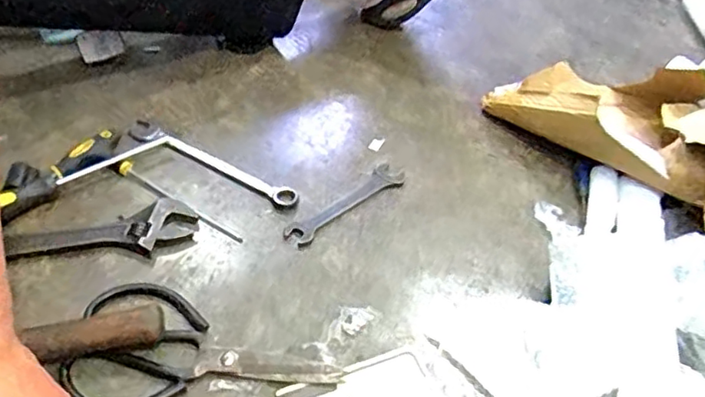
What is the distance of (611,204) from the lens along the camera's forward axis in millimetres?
658

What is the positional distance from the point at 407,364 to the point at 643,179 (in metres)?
0.340

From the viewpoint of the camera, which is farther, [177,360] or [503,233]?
[503,233]

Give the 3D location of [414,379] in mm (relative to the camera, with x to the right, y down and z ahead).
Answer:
(53, 155, 524)

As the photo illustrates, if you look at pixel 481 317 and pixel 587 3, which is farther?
pixel 587 3

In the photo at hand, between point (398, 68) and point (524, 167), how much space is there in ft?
0.718

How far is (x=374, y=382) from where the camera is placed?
516 millimetres

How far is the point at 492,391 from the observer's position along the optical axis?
0.523 meters

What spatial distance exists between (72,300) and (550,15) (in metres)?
0.852

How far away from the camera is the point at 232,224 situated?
617mm

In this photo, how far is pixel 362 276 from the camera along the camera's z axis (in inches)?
23.39

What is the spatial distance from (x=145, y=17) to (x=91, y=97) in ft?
0.368

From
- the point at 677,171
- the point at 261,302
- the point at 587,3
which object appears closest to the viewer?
the point at 261,302

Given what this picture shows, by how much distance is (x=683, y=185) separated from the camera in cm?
64.0

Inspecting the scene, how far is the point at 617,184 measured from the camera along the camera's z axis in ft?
2.236

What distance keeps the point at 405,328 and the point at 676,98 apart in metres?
0.470

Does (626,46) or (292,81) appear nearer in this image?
(292,81)

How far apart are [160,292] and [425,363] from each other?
0.808ft

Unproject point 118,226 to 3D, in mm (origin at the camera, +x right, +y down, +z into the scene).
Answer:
(-225, 27, 585)

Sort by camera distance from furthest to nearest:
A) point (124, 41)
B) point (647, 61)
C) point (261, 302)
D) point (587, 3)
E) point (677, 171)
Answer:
point (587, 3) > point (647, 61) > point (124, 41) > point (677, 171) > point (261, 302)

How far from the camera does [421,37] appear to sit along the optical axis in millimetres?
887

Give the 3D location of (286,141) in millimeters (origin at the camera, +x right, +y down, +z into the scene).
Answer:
(-78, -67, 713)

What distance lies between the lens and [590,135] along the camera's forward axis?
671mm
